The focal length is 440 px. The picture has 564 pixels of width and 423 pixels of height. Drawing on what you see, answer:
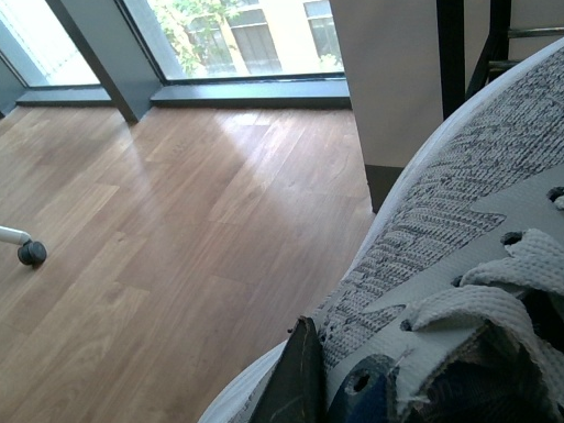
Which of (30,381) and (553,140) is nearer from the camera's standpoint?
(553,140)

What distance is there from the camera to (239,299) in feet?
2.797

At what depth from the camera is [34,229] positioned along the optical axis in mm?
1301

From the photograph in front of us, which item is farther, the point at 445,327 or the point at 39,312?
the point at 39,312

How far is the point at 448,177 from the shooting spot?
0.111m

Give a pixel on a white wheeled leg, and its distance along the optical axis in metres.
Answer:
(31, 252), 1.117 metres

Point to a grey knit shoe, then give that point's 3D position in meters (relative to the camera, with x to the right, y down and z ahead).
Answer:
(465,176), at (0.045, -0.008, 0.107)

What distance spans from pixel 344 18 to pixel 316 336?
64.3 cm

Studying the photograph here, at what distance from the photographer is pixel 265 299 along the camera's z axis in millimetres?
832

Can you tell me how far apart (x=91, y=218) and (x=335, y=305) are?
127.0 centimetres

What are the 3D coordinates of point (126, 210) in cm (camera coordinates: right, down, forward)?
(-43.0, -0.2, 121.2)

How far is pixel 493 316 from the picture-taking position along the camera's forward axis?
0.230ft

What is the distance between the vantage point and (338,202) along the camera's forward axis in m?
0.962

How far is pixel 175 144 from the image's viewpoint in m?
1.389

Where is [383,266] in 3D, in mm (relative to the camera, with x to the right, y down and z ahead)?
(22, 12, 96)

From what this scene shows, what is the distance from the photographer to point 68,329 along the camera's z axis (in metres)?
0.946

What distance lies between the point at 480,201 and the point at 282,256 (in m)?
0.810

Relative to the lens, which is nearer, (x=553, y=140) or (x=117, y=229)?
(x=553, y=140)

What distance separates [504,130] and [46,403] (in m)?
0.954
